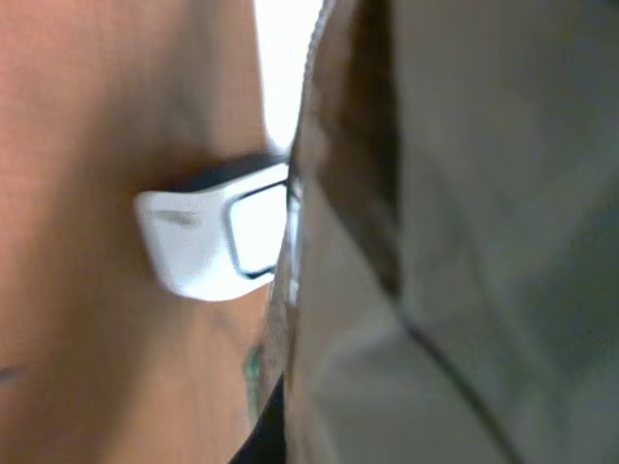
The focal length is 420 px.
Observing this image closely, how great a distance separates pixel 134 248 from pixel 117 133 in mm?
83

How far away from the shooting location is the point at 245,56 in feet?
1.182

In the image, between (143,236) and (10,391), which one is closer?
(10,391)

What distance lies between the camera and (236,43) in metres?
0.349

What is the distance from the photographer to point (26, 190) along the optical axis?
240mm

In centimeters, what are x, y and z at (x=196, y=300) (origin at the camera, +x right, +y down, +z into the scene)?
(-10.0, 6.1, 37.3)

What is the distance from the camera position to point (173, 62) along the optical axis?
0.302 m

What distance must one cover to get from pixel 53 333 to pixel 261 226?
151 millimetres

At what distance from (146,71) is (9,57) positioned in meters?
0.083

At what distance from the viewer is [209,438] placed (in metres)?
0.428

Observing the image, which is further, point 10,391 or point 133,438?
point 133,438

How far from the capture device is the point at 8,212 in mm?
234

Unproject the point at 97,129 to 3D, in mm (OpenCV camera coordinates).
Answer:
(-134, -65, 267)

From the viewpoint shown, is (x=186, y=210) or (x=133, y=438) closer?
(x=186, y=210)

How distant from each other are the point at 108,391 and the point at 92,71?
225 millimetres

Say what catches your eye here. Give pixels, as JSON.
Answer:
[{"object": "green pouch", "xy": [516, 232]}]

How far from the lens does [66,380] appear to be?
285 millimetres

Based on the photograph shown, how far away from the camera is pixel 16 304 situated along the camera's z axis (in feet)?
0.812
